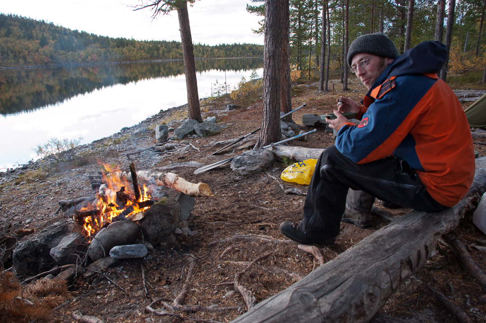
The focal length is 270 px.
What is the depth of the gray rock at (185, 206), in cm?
371.5
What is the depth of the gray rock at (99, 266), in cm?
284.6
